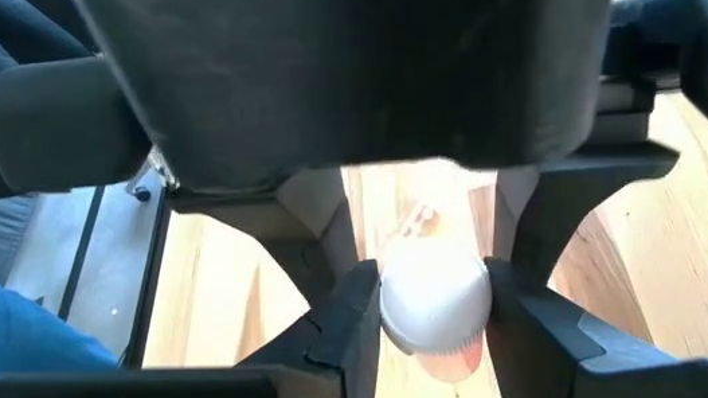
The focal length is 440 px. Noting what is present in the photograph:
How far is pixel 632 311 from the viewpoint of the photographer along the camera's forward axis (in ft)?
0.80

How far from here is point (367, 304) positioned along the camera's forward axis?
0.08 metres

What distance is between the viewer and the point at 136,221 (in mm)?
1961

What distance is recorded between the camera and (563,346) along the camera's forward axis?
62mm

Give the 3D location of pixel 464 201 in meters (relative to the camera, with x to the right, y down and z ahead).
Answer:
(0.086, 0.002, 0.330)

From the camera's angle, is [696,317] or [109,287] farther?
[109,287]

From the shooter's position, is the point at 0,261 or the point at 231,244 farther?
the point at 0,261

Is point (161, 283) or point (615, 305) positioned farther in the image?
point (161, 283)

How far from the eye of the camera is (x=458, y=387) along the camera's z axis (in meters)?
0.27

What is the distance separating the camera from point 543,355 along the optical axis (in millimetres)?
67

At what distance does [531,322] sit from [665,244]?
24.2 cm

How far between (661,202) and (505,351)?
24.8cm

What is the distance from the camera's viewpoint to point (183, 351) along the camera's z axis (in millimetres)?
392

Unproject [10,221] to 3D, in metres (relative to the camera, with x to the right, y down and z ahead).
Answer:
(-1.619, 0.106, 2.188)

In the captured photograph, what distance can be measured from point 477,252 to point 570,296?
0.07m

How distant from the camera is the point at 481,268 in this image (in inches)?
3.78

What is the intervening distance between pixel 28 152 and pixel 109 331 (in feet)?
6.22

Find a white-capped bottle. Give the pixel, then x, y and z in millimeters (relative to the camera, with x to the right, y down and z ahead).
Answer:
(433, 301), at (17, 22, 90)
